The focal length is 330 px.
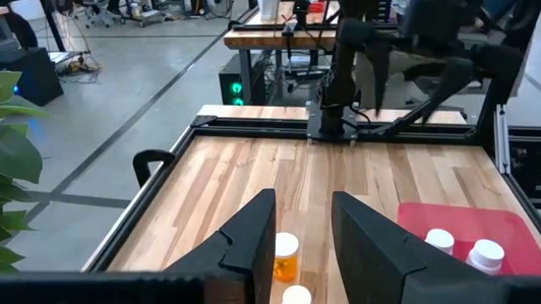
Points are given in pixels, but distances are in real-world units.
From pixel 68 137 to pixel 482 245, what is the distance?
3041 millimetres

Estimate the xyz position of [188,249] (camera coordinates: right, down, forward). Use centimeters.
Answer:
(-14.2, 17.0, 57.5)

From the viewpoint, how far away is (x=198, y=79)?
3.689 metres

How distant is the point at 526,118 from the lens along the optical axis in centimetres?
262.3

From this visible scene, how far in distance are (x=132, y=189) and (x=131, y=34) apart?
427.1cm

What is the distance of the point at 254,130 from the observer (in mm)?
876

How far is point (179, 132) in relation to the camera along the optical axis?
2722 mm

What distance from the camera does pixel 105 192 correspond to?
212.2 cm

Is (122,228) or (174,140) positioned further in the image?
(174,140)

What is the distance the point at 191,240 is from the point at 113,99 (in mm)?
3217

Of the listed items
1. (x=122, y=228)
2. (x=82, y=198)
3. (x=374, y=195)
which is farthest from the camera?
(x=82, y=198)

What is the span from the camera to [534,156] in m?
0.764

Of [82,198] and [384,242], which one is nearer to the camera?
[384,242]

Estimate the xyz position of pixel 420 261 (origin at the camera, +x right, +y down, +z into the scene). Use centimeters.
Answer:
(2.8, 2.1, 6.2)

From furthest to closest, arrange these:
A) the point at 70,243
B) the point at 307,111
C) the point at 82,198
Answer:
1. the point at 82,198
2. the point at 70,243
3. the point at 307,111

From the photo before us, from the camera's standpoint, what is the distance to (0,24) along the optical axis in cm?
325.4

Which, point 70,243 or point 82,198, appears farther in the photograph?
point 82,198

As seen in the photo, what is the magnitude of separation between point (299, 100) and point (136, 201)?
2305 mm

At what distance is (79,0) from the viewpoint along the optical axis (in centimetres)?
523.6

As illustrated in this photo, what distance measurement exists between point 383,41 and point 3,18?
416.2 centimetres

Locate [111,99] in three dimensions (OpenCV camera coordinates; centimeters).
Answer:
(-162.1, -53.9, 337.7)

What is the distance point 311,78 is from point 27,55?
2673mm

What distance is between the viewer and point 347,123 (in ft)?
2.708
